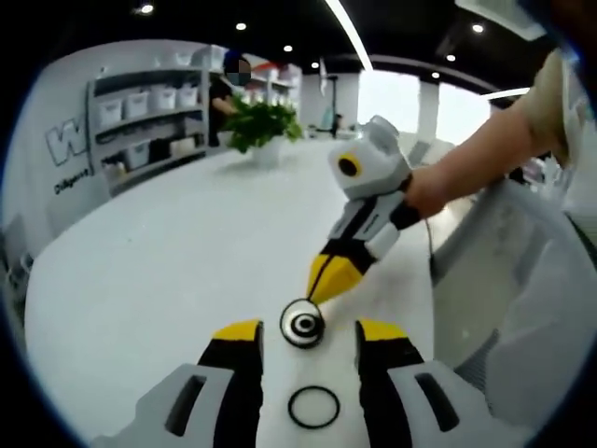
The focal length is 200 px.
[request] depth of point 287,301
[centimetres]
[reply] I'd estimate 23.1 cm.
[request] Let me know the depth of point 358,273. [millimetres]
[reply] Roughly 166 mm from the viewpoint.
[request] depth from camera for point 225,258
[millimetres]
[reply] Roughly 300 mm.
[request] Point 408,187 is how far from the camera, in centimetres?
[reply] It's roughly 19.3 cm from the lens.
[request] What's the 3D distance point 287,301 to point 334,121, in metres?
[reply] It comes to 2.176 m.
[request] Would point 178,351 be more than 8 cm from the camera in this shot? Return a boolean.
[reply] True
